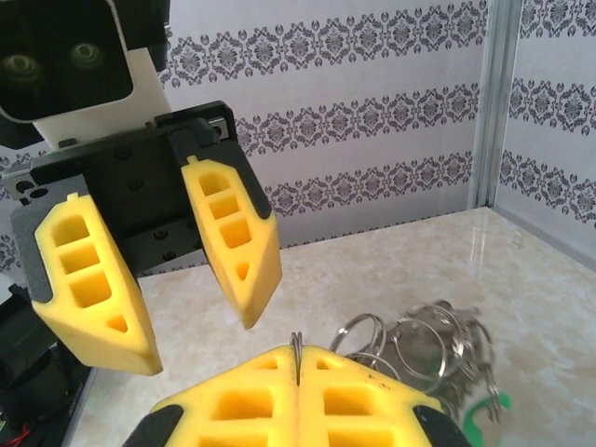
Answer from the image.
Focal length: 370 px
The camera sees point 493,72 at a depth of 26.4 inches.
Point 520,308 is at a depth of 18.8 inches.
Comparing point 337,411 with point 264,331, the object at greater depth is point 264,331.
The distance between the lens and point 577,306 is 18.5 inches.
